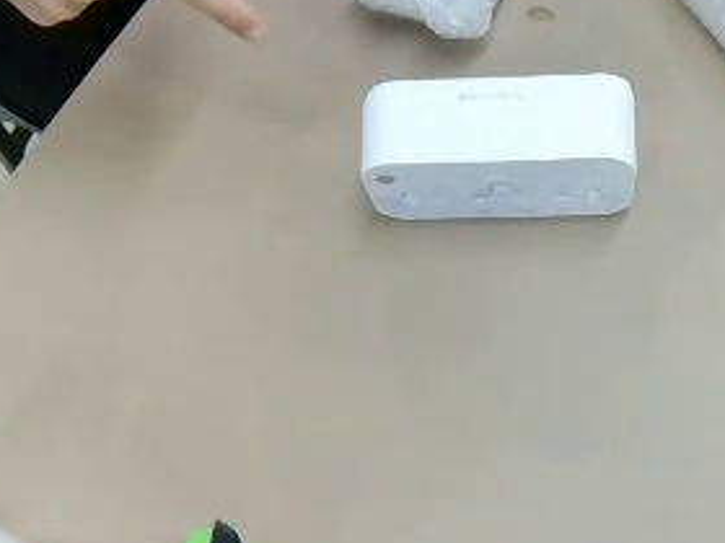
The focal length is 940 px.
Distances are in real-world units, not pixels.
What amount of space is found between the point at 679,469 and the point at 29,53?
593mm

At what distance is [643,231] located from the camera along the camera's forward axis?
0.476m

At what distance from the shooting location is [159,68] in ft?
1.890

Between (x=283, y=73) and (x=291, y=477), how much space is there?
0.789ft

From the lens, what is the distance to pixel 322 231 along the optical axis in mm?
512

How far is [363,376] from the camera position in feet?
1.569

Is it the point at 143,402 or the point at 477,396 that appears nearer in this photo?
the point at 477,396

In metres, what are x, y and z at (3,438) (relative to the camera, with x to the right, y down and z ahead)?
(-0.206, 0.095, 0.505)

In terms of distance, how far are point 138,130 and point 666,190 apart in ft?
1.031

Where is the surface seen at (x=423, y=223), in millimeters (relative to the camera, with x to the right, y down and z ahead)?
(32, -26, 503)

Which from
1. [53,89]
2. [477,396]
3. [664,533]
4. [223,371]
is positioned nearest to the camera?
[664,533]

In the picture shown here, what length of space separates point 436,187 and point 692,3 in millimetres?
193

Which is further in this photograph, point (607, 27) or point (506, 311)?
point (607, 27)

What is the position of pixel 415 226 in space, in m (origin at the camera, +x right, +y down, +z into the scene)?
(0.028, -0.024, 0.503)

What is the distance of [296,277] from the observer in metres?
0.505

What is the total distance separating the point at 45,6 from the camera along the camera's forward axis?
0.419m

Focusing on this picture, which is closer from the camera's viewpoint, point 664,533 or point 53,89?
point 664,533

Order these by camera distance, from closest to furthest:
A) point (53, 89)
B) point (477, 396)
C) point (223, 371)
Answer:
1. point (477, 396)
2. point (223, 371)
3. point (53, 89)

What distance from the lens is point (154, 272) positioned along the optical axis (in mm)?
523

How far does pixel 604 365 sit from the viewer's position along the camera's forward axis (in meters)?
0.456

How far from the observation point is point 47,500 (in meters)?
0.487

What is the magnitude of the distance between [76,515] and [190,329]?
4.73 inches

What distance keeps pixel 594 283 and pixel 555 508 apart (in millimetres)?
118
